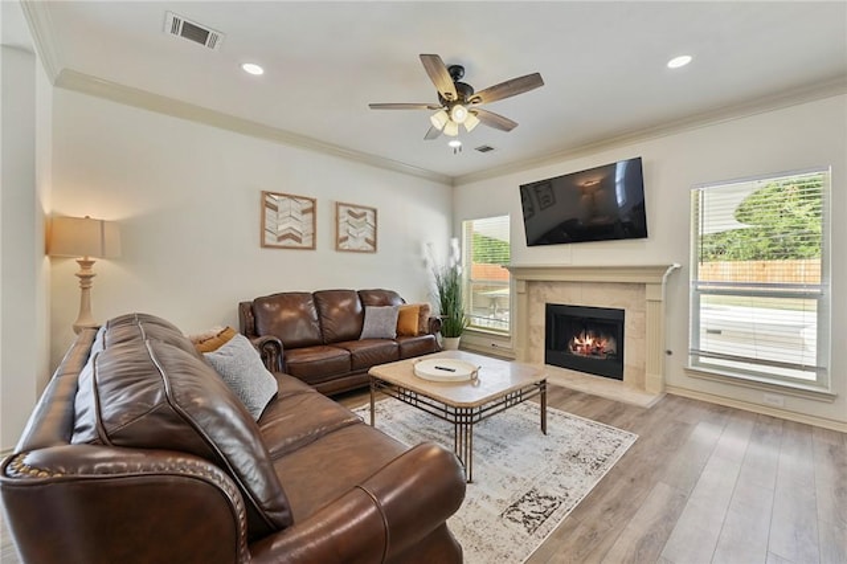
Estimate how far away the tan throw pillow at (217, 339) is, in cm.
224.6
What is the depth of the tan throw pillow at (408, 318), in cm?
411.3
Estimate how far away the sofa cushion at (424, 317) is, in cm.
416.0
